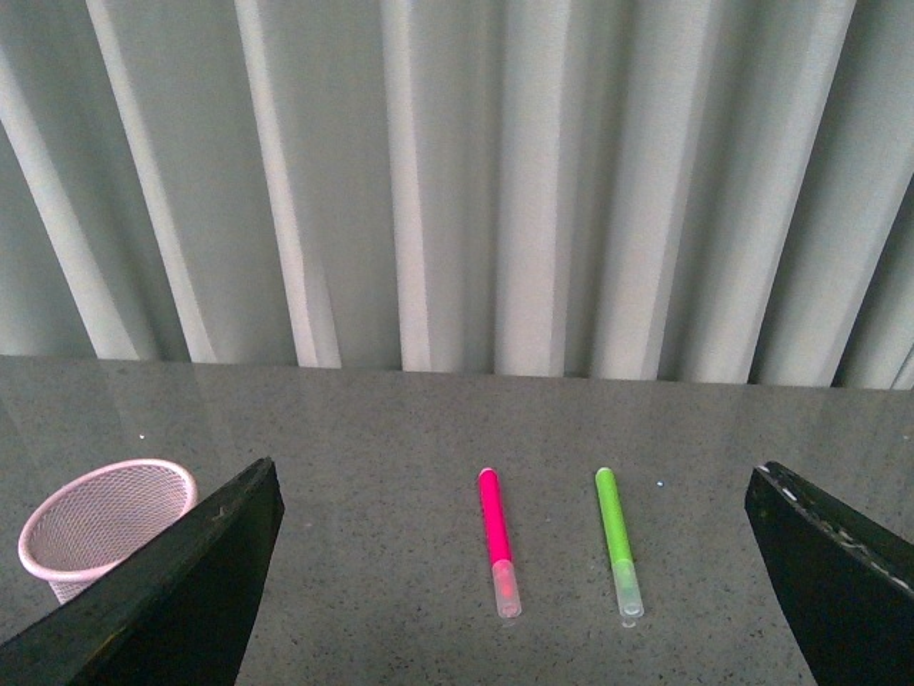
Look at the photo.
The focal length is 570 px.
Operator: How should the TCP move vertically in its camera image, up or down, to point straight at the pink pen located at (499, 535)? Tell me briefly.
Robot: Down, in the camera frame.
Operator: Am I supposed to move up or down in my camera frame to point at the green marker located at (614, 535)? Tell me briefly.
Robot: Should be down.
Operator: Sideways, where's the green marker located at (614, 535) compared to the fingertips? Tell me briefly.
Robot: Roughly 109 mm right.
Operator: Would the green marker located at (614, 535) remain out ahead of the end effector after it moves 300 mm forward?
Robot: Nope
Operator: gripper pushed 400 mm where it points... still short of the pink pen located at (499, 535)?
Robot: Nope
